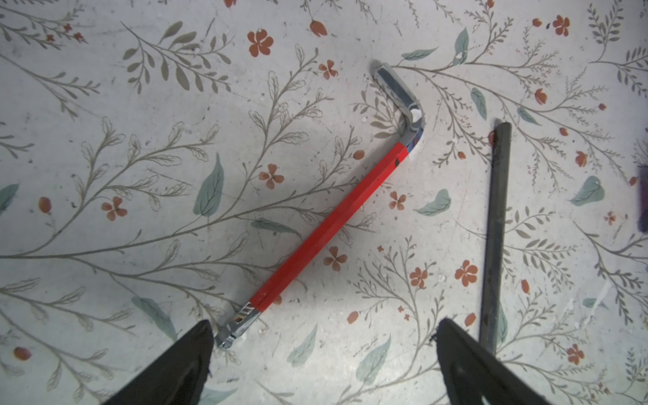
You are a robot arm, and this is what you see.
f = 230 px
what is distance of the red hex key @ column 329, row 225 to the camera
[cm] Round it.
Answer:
14 centimeters
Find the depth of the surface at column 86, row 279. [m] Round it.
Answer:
0.12 meters
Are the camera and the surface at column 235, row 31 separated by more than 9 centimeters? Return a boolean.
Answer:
true
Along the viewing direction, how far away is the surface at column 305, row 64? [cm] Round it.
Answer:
15 centimeters
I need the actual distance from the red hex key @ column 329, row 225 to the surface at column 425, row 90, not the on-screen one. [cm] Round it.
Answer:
11 centimeters
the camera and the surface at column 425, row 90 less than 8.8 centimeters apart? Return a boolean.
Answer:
false
